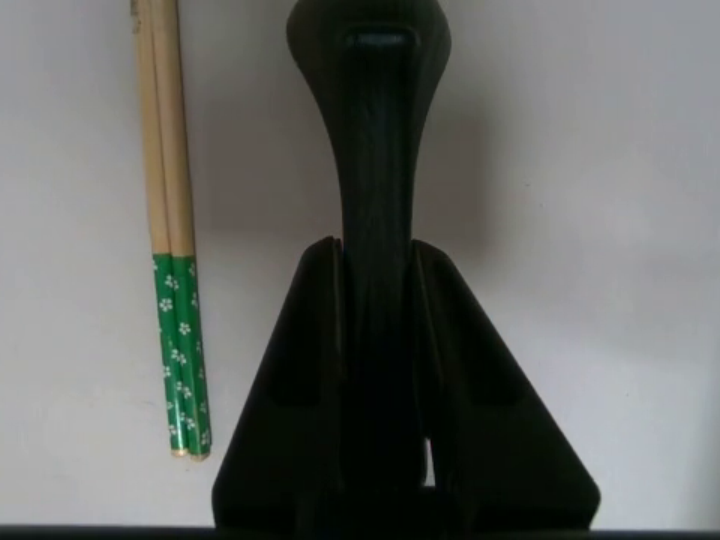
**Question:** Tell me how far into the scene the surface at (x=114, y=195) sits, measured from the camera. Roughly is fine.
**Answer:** 7 inches

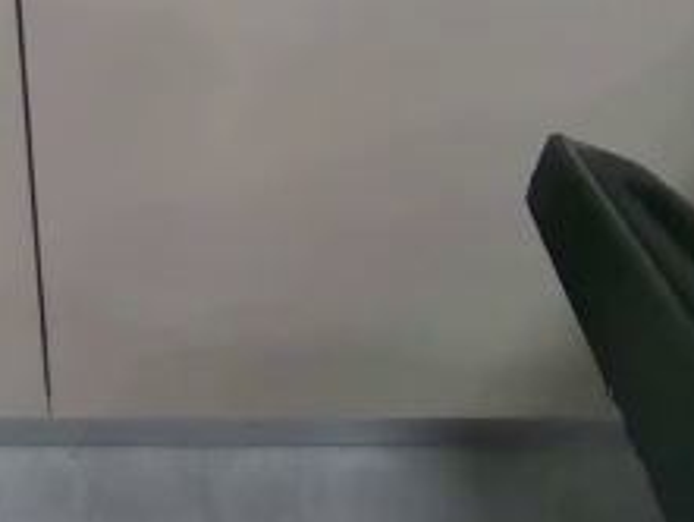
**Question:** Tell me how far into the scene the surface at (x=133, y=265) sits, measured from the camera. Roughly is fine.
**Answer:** 24 inches

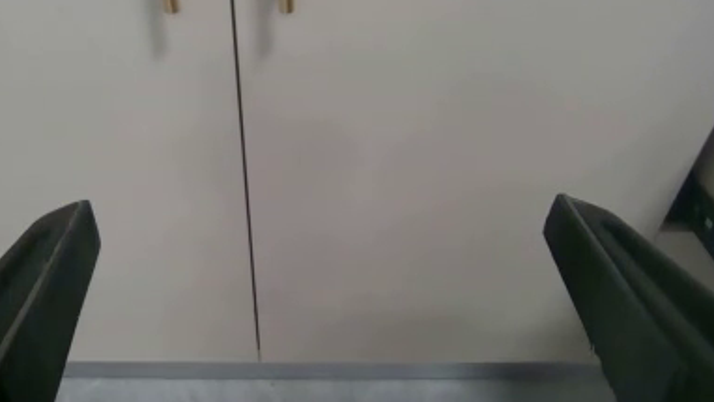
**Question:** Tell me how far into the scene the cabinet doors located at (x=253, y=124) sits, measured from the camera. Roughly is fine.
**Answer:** 20 inches

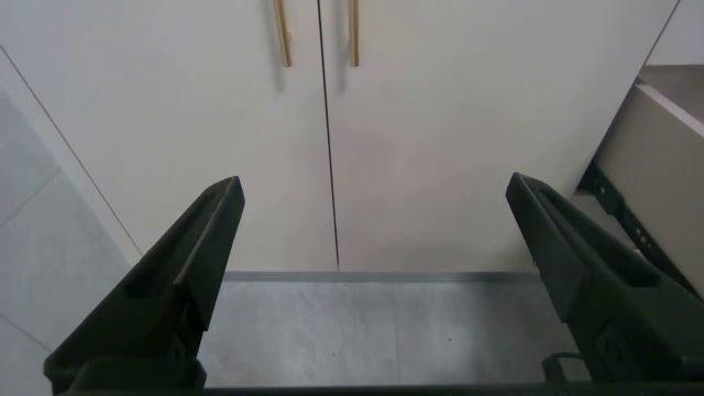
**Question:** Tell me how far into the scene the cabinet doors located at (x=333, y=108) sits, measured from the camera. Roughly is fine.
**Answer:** 19 inches

